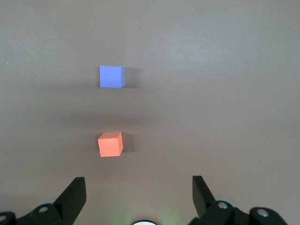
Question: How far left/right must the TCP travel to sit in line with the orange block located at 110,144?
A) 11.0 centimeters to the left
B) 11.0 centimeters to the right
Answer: A) 11.0 centimeters to the left

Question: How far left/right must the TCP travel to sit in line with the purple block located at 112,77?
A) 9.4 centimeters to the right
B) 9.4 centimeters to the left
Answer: B) 9.4 centimeters to the left

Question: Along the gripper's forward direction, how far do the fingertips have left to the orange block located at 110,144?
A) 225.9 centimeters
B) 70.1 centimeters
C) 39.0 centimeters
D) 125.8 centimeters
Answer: C) 39.0 centimeters

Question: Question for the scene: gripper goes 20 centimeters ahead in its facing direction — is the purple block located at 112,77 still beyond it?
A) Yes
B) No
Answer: A) Yes

